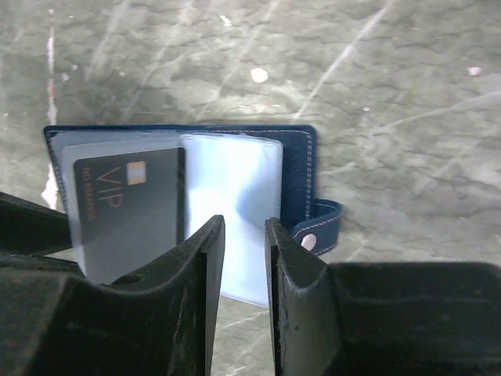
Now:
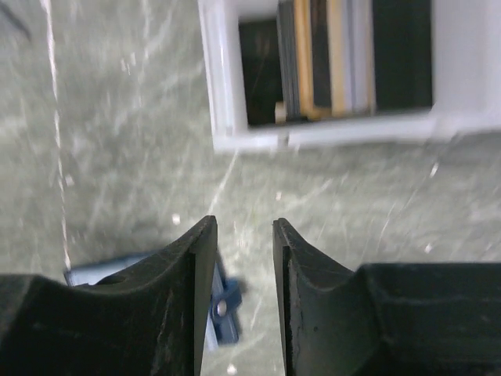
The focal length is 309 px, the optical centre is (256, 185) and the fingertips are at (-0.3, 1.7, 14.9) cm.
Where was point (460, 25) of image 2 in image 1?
out of view
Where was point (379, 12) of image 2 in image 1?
out of view
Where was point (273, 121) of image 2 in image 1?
out of view
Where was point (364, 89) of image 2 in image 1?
out of view
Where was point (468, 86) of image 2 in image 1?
out of view
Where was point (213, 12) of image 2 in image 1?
out of view
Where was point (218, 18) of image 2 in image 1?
out of view
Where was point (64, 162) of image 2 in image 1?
out of view
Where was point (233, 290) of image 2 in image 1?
[330, 218]
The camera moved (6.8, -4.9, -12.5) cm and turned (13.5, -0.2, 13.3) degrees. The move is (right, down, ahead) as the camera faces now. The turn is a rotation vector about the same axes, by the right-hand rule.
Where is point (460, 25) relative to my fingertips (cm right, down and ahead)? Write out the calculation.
Same point in image 1: out of view, so can't triangulate
Estimated depth ≈ 21.0 cm
Right of the camera ≈ 14.1 cm
Down from the camera ≈ -11.1 cm
Offset = (right, down, depth) − fingertips = (14.1, -11.1, 21.0) − (-0.3, 1.7, 14.9) = (14.4, -12.8, 6.1) cm
Between the fingers? no
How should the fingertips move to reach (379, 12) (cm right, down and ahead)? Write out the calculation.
Same point in image 1: out of view, so can't triangulate
Estimated depth ≈ 21.9 cm
Right of the camera ≈ 8.8 cm
Down from the camera ≈ -12.4 cm
Offset = (right, down, depth) − fingertips = (8.8, -12.4, 21.9) − (-0.3, 1.7, 14.9) = (9.1, -14.1, 7.0) cm
Between the fingers? no
